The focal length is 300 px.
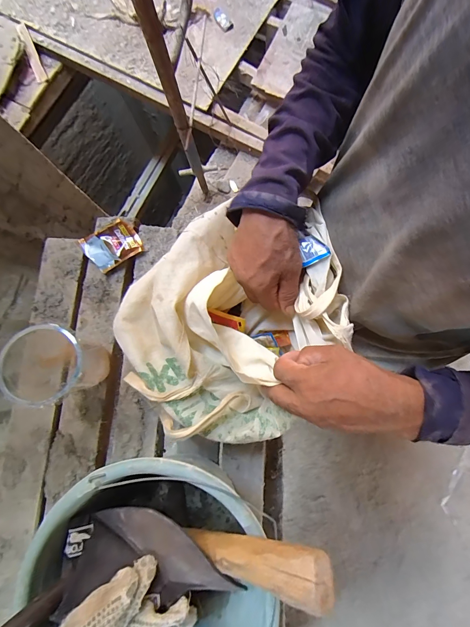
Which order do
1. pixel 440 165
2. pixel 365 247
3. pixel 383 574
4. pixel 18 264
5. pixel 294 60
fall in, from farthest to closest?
pixel 294 60
pixel 383 574
pixel 18 264
pixel 365 247
pixel 440 165

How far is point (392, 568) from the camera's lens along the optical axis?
3.840 feet

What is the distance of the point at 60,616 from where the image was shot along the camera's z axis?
12.33 inches

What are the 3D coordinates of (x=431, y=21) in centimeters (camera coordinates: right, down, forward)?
(12.5, -18.5, 17.1)

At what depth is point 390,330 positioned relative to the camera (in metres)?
0.353

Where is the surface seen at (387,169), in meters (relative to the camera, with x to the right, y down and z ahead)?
(0.131, -0.124, 0.240)

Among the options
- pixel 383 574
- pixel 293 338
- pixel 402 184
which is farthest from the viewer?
pixel 383 574

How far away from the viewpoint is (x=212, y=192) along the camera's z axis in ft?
4.492

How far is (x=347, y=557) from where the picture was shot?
3.887 feet

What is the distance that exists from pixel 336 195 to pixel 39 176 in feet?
2.076

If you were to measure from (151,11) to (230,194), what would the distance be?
29.03 inches

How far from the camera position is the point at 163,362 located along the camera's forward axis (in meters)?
0.434

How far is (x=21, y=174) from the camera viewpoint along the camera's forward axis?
1.998 ft

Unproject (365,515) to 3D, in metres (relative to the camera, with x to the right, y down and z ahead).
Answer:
(0.523, 0.780, 1.211)

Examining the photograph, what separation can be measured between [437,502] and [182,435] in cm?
134.2

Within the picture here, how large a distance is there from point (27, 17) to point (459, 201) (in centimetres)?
218.4

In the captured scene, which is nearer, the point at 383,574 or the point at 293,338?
the point at 293,338

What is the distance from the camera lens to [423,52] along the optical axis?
17.7 cm

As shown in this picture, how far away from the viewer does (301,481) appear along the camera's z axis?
48.77 inches

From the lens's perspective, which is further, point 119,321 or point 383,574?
point 383,574

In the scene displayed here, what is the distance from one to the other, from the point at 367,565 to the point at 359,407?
1.302 meters

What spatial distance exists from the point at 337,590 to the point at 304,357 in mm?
1297
